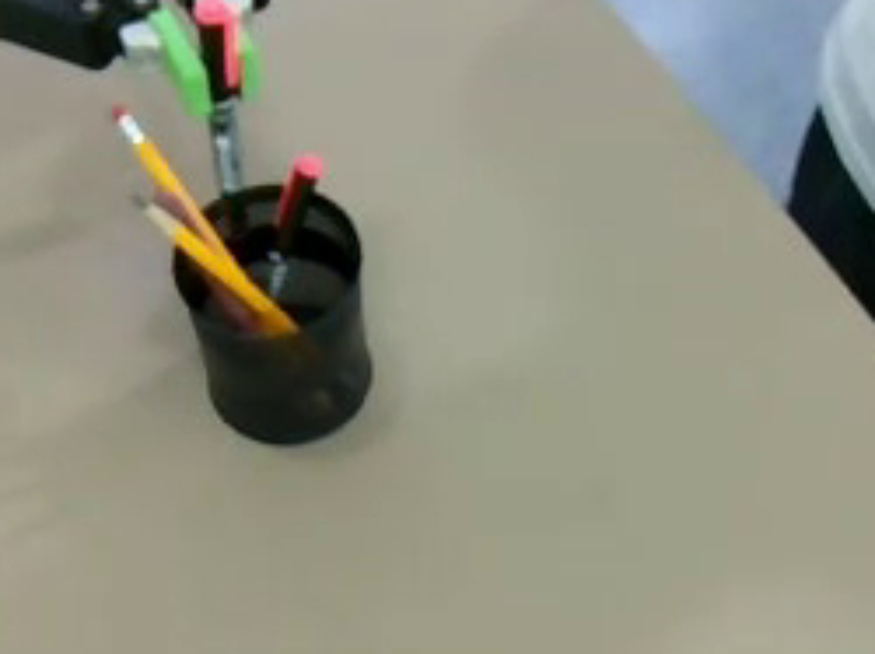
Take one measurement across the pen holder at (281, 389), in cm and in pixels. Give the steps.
Physical span ≈ 12.0 cm
Opposite edges: (262, 186), (280, 441)
Apparent span = √((280 − 262)² + (441 − 186)²) = 256 px
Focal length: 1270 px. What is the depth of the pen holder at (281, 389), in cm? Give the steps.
Distance = focal length × physical span / apparent span = 1270 × 12.0 / 256 = 59.5 cm
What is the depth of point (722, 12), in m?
2.04
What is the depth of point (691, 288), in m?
0.65
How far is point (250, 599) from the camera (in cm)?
57.6
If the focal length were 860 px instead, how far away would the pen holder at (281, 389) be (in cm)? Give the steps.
Distance = focal length × physical span / apparent span = 860 × 12.0 / 256 = 40.3 cm
